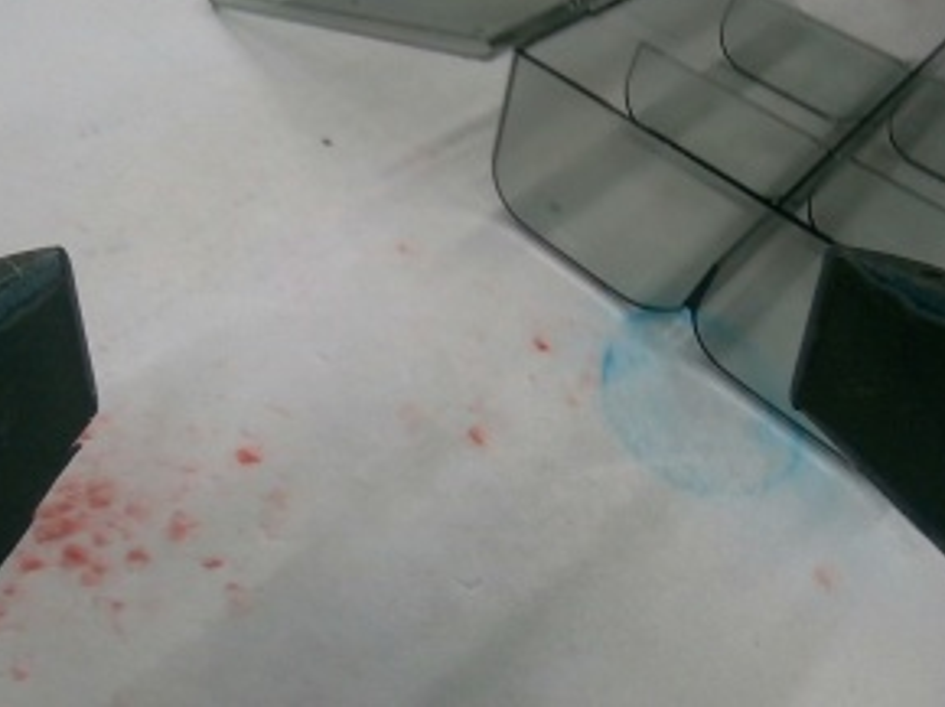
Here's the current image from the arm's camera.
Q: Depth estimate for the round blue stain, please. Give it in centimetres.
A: Approximately 15.1 cm.
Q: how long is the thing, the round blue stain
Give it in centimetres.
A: I make the round blue stain about 4.4 cm.
